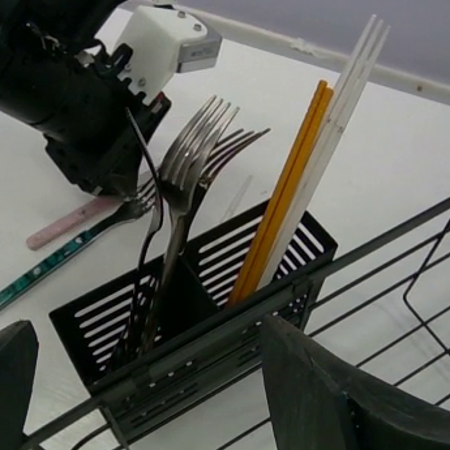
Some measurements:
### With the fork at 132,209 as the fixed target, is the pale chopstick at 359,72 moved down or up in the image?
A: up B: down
B: down

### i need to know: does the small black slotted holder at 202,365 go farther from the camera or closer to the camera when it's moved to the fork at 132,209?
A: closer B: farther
B: farther

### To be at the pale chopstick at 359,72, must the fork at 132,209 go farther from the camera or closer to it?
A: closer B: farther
A: closer

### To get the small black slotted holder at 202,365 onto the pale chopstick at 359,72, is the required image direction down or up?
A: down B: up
B: up

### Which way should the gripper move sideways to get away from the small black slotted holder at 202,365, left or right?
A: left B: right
A: left

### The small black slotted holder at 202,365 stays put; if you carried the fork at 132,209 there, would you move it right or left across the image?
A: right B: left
A: right

